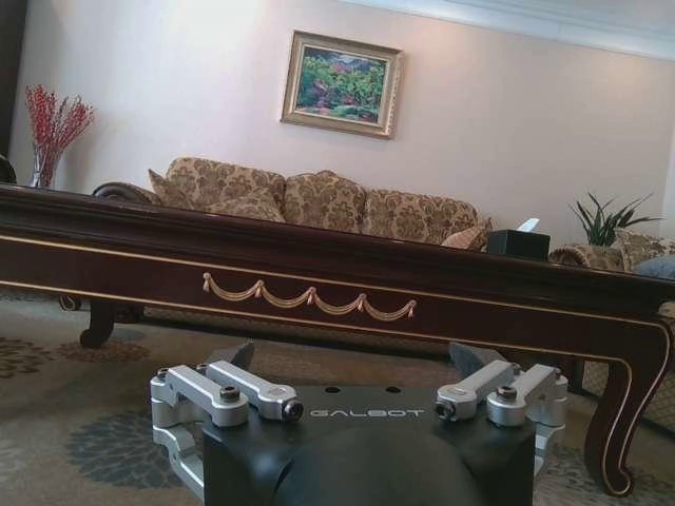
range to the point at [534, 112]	121.0 in
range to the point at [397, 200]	106.4 in
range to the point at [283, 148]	116.1 in
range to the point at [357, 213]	106.0 in
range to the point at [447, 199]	108.4 in
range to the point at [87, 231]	33.0 in
